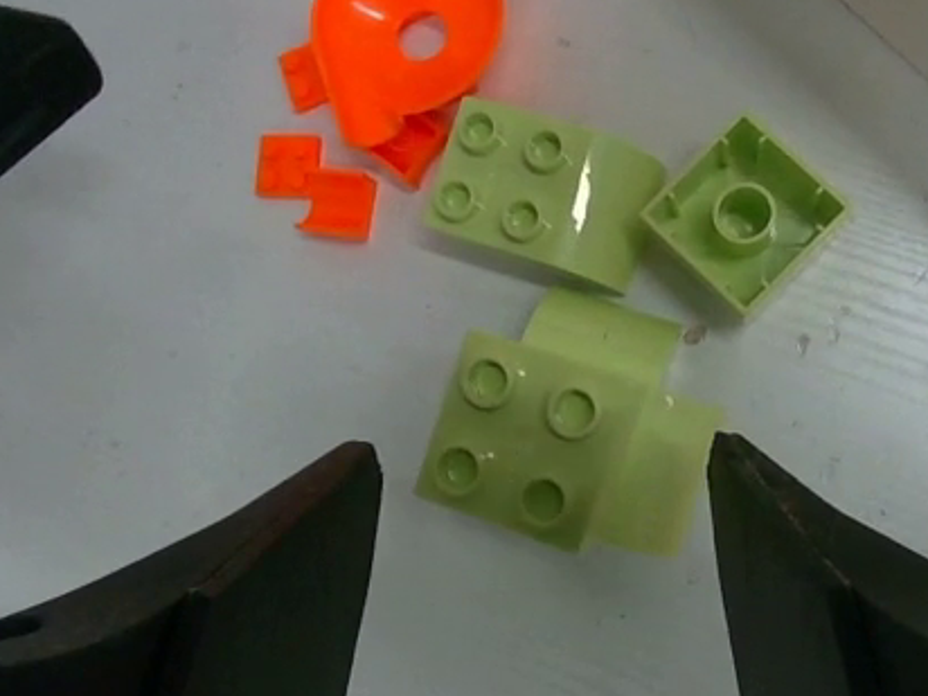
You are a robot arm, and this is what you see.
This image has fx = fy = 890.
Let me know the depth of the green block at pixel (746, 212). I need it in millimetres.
190mm
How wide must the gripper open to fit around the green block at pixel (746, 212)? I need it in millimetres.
31mm
